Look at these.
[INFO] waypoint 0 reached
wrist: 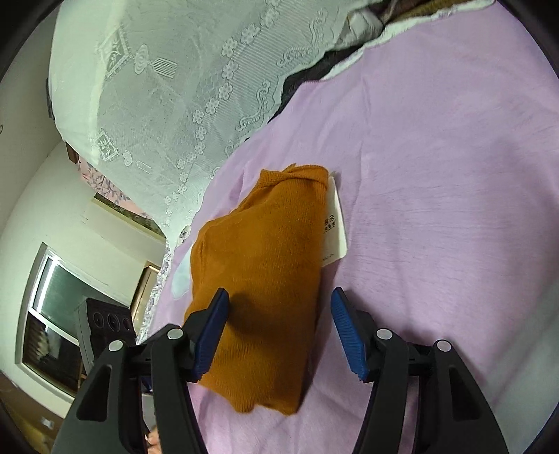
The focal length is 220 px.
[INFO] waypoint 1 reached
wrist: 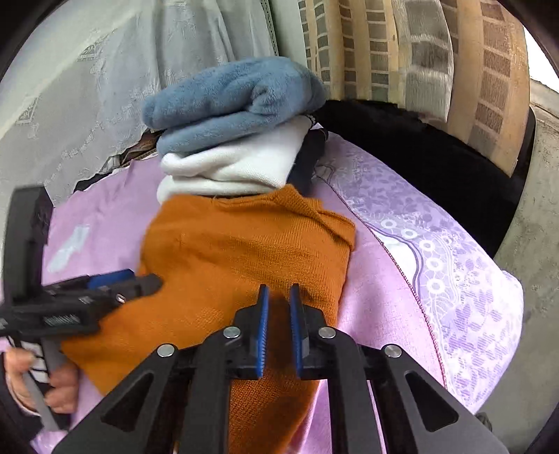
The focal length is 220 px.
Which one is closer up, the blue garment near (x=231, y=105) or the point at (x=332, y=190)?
the blue garment near (x=231, y=105)

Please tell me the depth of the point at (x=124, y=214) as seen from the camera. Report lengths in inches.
12.6 inches

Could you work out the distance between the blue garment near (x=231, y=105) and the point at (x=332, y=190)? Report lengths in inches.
5.9 inches

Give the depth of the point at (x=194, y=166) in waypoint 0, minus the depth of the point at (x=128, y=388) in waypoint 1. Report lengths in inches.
24.7 inches

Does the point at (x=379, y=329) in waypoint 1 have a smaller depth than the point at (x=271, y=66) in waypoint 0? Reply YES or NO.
YES

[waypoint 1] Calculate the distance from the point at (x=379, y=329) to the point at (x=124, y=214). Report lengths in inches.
16.5 inches

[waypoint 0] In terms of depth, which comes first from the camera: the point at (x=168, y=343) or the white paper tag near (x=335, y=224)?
the point at (x=168, y=343)

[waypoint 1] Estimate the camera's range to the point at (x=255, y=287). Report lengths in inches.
5.1 inches

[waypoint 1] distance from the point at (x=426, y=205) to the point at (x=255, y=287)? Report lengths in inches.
7.5 inches

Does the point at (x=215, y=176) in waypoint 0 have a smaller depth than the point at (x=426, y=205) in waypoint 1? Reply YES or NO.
NO

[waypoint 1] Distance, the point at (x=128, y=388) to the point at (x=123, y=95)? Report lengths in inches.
35.7 inches

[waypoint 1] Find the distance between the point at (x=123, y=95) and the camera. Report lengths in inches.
19.6 inches

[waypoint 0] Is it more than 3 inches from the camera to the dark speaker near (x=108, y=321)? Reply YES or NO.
YES

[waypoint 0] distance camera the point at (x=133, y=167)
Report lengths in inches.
27.6 inches

